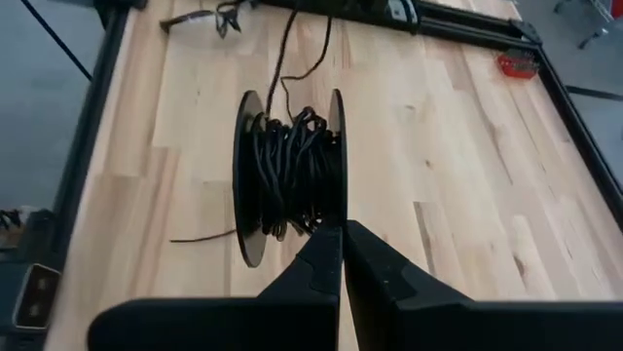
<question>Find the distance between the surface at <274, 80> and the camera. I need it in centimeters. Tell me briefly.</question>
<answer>Approximately 42.9 cm.</answer>
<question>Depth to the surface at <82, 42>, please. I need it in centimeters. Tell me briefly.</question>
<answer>It's 123.2 cm away.</answer>
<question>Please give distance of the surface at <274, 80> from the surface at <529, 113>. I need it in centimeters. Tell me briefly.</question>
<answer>It's about 45.2 cm.</answer>
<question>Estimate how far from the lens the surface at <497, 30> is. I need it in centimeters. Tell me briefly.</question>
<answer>Looks like 63.4 cm.</answer>
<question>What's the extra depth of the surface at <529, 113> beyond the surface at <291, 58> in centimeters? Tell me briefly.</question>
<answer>By about 9.8 cm.</answer>
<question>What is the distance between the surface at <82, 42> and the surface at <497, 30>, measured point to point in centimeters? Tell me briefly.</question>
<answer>Looks like 143.8 cm.</answer>
